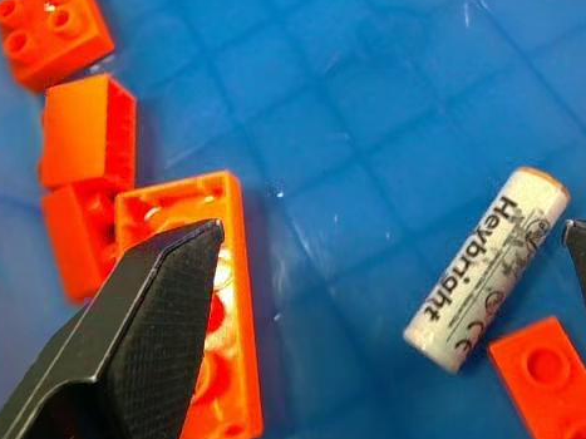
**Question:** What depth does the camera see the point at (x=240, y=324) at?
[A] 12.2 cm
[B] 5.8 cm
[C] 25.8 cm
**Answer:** [A] 12.2 cm

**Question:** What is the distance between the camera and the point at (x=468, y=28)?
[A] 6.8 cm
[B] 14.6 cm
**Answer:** [B] 14.6 cm

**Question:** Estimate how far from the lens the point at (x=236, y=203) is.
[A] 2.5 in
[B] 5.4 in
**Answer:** [B] 5.4 in

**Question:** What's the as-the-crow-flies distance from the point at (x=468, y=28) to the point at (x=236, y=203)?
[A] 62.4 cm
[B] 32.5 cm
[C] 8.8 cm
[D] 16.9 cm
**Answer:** [C] 8.8 cm

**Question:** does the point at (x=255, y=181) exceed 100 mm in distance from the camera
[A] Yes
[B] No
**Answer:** [A] Yes

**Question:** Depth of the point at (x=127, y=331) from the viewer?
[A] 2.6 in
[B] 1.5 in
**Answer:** [A] 2.6 in

